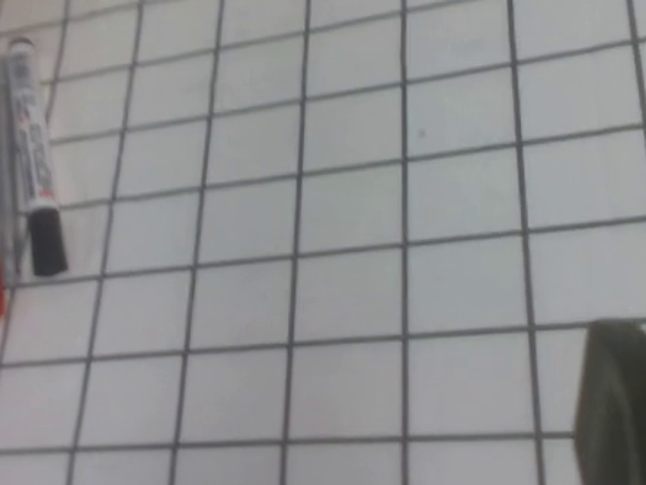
The counter at pixel <435, 147> lies at roughly 38.0 cm from the camera.
Of the spot at pixel <153, 118> and the spot at pixel <512, 143>, the shallower in depth is the spot at pixel <512, 143>.
Relative to the camera, the spot at pixel <242, 328> sits at a depth of 38.1 cm.
Weighing the spot at pixel <550, 342> against the spot at pixel <386, 80> for camera distance, the nearer is the spot at pixel <550, 342>.
